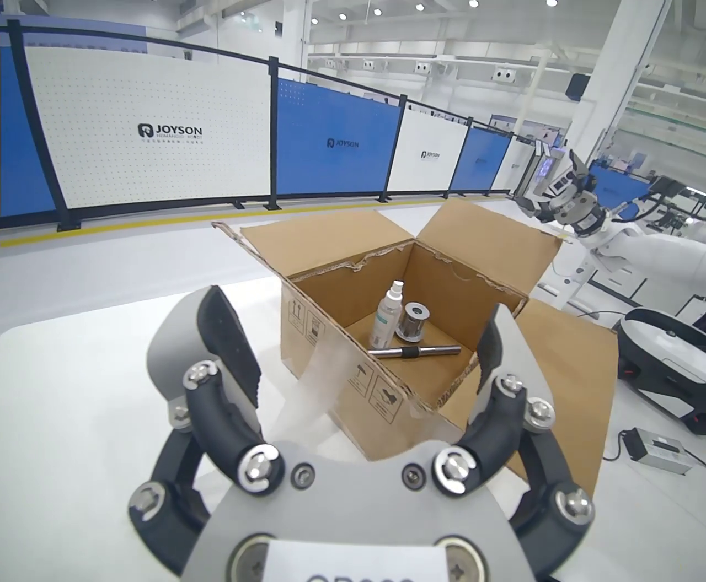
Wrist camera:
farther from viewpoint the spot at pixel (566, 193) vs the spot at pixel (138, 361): the spot at pixel (566, 193)
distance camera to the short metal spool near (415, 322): 47.7 cm
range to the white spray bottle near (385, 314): 44.2 cm
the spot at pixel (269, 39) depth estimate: 608.8 cm
